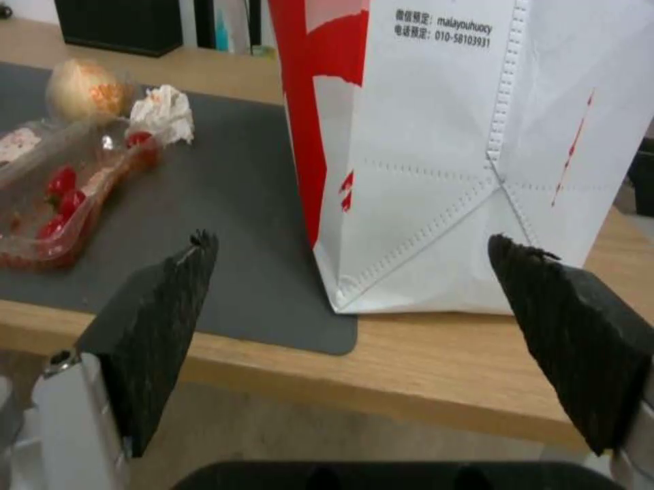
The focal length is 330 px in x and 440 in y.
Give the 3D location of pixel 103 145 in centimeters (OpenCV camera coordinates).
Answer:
(-27.1, -9.0, 39.7)

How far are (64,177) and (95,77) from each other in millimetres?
172

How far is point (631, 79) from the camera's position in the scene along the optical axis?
20.2cm

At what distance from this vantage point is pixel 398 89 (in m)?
0.203

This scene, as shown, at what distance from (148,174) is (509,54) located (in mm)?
381

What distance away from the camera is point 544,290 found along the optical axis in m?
0.099

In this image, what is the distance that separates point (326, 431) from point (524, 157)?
3.009 feet

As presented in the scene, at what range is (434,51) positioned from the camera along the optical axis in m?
0.195

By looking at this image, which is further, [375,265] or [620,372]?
[375,265]

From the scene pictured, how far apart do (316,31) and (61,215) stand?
0.786 feet

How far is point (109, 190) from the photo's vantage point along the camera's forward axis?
32.8 cm

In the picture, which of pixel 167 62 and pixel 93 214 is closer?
pixel 93 214

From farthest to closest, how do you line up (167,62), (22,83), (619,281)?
(167,62)
(22,83)
(619,281)

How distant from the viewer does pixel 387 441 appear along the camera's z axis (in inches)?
39.49

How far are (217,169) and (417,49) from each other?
297 mm

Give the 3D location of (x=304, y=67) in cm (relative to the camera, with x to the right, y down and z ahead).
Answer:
(-1.6, -9.3, 23.0)

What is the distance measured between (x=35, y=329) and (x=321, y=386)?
213mm

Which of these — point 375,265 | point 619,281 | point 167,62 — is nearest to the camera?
point 375,265

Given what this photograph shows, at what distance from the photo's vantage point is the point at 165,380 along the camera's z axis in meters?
0.091

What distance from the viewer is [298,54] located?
235 mm

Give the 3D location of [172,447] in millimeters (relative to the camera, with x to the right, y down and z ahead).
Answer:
(-425, 417, 898)

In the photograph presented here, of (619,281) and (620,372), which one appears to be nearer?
(620,372)

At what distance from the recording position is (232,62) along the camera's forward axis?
2.429 ft
